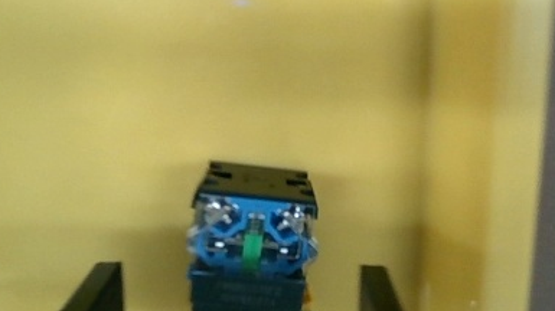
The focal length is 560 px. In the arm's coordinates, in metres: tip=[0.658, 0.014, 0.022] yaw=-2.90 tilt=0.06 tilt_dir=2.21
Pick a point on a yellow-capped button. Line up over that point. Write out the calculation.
Yellow-capped button: at (248, 272)
Going straight down, the gripper lands at: (245, 290)
Gap right in the image ~ 0.002 m
Gap up in the image ~ 0.008 m
Image right, in the arm's axes = (cos(yaw), sin(yaw)) = (cos(-2.90), sin(-2.90)) = (-0.971, -0.239)
Image up, in the arm's axes = (-sin(yaw), cos(yaw)) = (0.239, -0.971)
Move = gap right * image right + gap up * image up = 0.002 * (-0.971, -0.239) + 0.008 * (0.239, -0.971) = (0.000, -0.008) m
Goal = tip + move = (0.658, 0.014) + (0.000, -0.008) = (0.658, 0.006) m
Length of the move = sqrt(0.000**2 + (-0.008)**2) = 0.008 m
Lined up already (within 0.02 m)? 0.008 < 0.02, so yes
